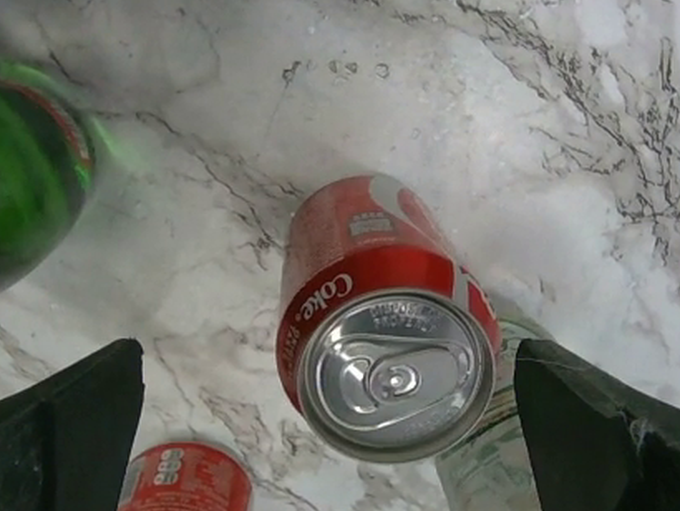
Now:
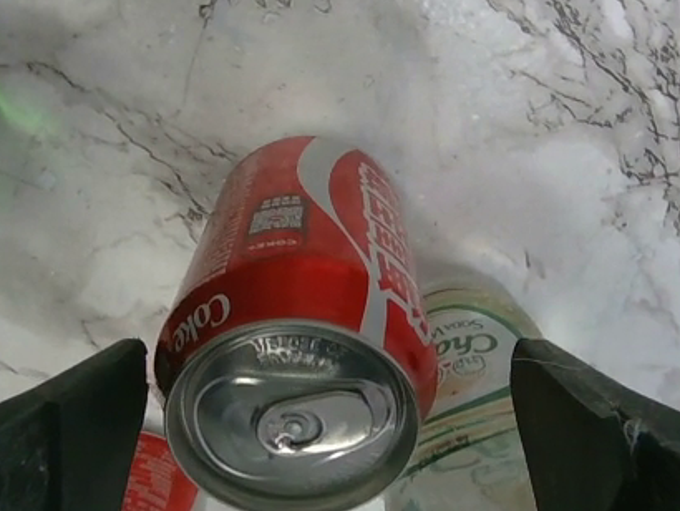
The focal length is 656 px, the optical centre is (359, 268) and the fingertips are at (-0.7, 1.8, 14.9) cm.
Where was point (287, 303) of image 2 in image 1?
[397, 278]
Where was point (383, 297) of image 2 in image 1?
[464, 279]
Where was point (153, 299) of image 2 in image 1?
[219, 319]
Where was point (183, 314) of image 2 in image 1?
[308, 291]
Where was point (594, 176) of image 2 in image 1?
[596, 215]
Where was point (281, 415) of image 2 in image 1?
[387, 369]
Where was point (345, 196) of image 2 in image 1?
[414, 215]
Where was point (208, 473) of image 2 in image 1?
[322, 423]
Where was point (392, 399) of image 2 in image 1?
[472, 357]
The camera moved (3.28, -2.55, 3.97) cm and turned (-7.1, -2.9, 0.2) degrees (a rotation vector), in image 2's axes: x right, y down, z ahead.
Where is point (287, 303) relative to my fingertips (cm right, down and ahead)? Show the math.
In image 1: (397, 278)
Lens distortion: small
Corrected for the turn = (397, 278) rotated by (7.1, 2.9, -0.2) degrees = (431, 196)
Disparity in x = 431 - 287 = 144 px
Pixels from centre = 431 - 359 = 72 px
Depth = (focal length * move right - pixels from centre * move ahead) / disparity = (656 * 3.28 - 72 * 3.97) / 144 = (2151.68 - 285.84) / 144 = 1865.84 / 144 = 13.0 cm
Right of the camera = (x - centre x) * depth / focal length = (287 - 359) * 13.0 / 656 = -1.4 cm
Down from the camera = (y - centre y) * depth / focal length = (303 - 268) * 13.0 / 656 = 0.7 cm
From the fingertips = (right, down, depth) - fingertips = (-1.4, 0.7, 13.0) - (-0.7, 1.8, 14.9) = (-0.7, -1.1, -1.9) cm
Would closing now pinch that exact spot? no
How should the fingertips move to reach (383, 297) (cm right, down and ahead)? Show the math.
In image 1: (464, 279)
Lens distortion: small
Corrected for the turn = (464, 279) rotated by (7.1, 2.9, -0.2) degrees = (499, 197)
Disparity in x = 499 - 383 = 116 px
Pixels from centre = 499 - 359 = 140 px
Depth = (focal length * move right - pixels from centre * move ahead) / disparity = (656 * 3.28 - 140 * 3.97) / 116 = (2151.68 - 555.8) / 116 = 1595.88 / 116 = 13.8 cm
Right of the camera = (x - centre x) * depth / focal length = (383 - 359) * 13.8 / 656 = 0.5 cm
Down from the camera = (y - centre y) * depth / focal length = (297 - 268) * 13.8 / 656 = 0.6 cm
From the fingertips = (right, down, depth) - fingertips = (0.5, 0.6, 13.8) - (-0.7, 1.8, 14.9) = (1.2, -1.2, -1.1) cm
Would closing now pinch that exact spot? maybe
